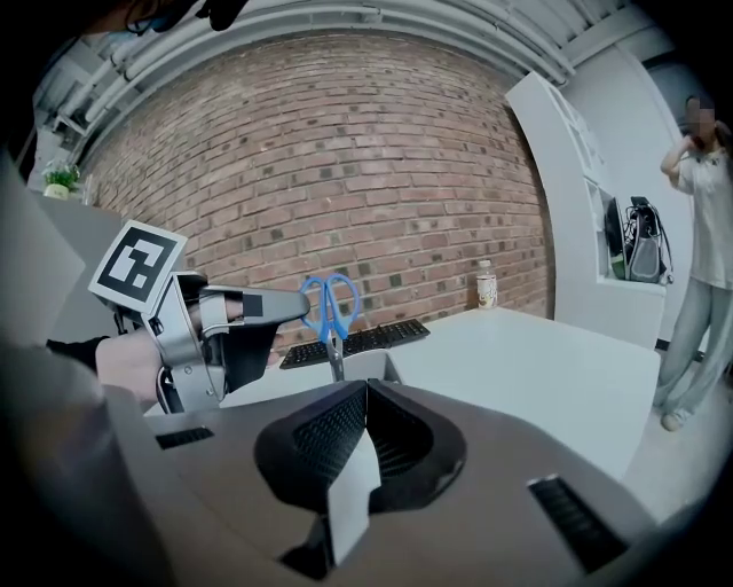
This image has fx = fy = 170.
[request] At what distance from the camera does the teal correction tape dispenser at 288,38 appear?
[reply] I can't spot any teal correction tape dispenser.
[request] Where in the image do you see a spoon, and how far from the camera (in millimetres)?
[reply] This image doesn't seem to have a spoon in it.
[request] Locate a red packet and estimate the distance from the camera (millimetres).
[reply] This photo doesn't show any red packet.
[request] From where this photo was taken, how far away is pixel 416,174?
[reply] 553 millimeters.
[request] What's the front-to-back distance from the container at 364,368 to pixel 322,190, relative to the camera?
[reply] 226 millimeters.
